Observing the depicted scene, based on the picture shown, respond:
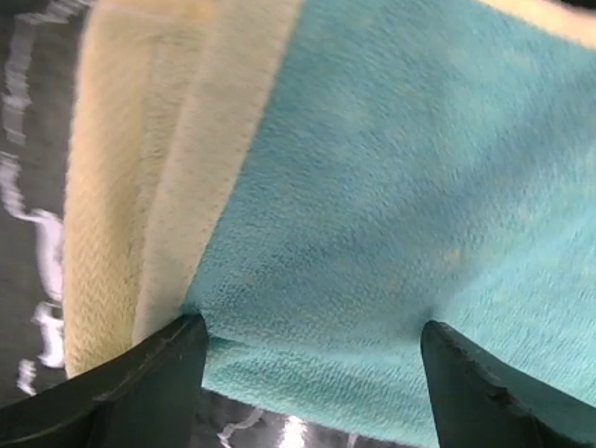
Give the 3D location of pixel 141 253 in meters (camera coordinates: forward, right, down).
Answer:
(0.143, -0.041, 0.008)

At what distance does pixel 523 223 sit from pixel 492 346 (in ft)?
0.129

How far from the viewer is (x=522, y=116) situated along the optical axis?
0.132 meters

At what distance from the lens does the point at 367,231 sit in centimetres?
14.1

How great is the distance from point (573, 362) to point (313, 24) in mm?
124

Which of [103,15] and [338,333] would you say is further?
[338,333]

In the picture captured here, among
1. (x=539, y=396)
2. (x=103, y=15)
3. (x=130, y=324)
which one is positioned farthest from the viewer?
(x=130, y=324)

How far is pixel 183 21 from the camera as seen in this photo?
0.417 ft

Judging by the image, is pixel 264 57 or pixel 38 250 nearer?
pixel 264 57

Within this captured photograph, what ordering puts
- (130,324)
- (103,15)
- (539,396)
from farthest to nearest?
(130,324)
(103,15)
(539,396)

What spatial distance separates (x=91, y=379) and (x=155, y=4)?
0.083 m

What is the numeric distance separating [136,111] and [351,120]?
52 millimetres

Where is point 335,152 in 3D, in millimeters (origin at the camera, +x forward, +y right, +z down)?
(135, 9, -17)

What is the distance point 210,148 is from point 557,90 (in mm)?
86

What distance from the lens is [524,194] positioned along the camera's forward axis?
0.137m

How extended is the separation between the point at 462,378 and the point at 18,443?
8.4 centimetres

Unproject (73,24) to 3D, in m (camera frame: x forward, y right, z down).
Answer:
(0.129, -0.052, -0.046)

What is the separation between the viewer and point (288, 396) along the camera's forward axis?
160 mm

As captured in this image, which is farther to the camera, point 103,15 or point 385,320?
point 385,320

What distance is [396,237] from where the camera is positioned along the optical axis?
14.1 cm

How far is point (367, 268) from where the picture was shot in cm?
14.4

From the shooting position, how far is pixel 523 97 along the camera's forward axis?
0.430 ft

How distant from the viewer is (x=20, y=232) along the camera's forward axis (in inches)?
5.85
